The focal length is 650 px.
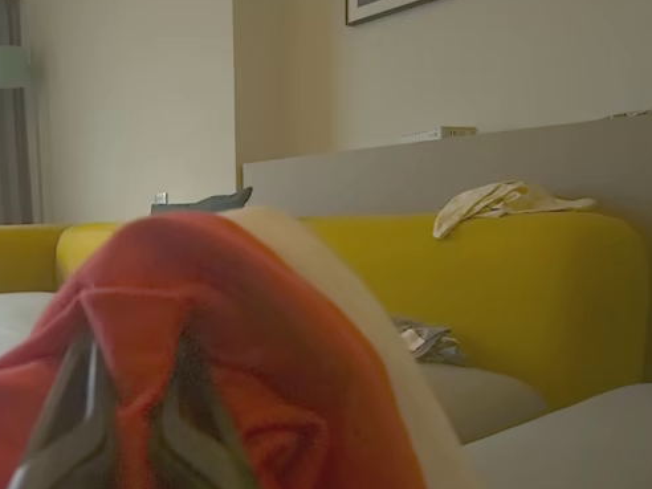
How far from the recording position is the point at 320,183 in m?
2.081

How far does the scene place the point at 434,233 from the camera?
5.086 feet

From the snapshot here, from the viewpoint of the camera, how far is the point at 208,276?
3.83 inches

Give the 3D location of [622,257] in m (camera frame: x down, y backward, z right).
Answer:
(0.029, -1.428, 0.556)

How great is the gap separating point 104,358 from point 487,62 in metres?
2.057

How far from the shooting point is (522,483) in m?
0.796

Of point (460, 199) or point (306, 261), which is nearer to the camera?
point (306, 261)

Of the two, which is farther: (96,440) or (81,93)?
(81,93)

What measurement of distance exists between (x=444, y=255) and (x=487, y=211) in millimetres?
137

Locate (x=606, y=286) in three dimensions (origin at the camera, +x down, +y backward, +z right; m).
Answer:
(0.084, -1.405, 0.520)

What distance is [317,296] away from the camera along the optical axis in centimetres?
10.3

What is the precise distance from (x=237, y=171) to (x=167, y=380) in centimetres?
244.7

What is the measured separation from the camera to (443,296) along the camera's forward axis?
1519mm

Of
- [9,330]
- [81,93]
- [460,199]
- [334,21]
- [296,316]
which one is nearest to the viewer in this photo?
[296,316]

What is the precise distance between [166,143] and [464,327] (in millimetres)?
1724

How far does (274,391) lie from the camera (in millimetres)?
100

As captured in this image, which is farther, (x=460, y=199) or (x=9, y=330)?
(x=9, y=330)

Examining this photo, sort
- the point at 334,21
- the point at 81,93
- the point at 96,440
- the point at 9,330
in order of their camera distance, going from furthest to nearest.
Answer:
the point at 81,93
the point at 334,21
the point at 9,330
the point at 96,440

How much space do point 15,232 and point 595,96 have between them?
2.243 m

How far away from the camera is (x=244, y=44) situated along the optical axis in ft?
8.121

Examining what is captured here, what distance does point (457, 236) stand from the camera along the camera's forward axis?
59.38 inches

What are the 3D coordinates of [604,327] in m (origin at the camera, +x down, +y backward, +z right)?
(0.163, -1.406, 0.520)
